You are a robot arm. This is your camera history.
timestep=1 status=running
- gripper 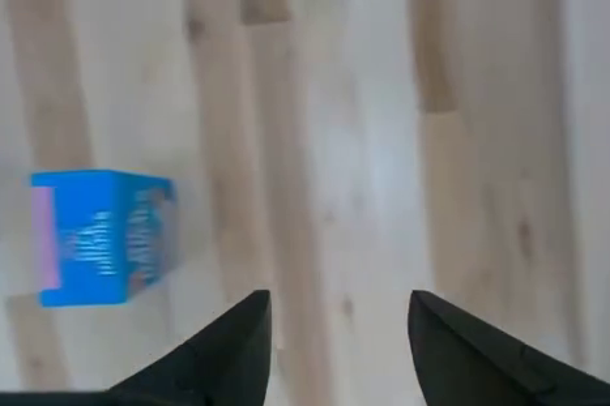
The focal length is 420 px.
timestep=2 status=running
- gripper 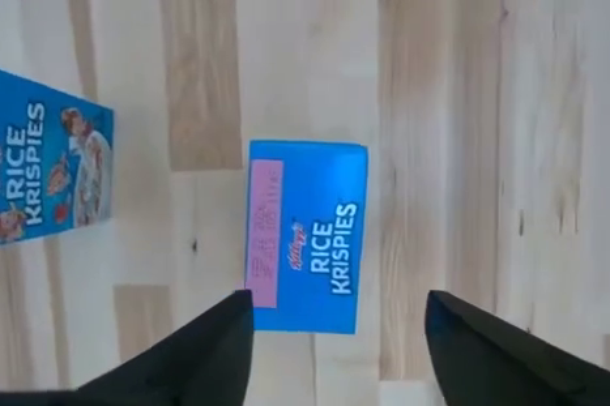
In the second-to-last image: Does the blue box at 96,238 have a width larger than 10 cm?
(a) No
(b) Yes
(a) No
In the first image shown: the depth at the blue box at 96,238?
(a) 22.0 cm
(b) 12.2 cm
(a) 22.0 cm
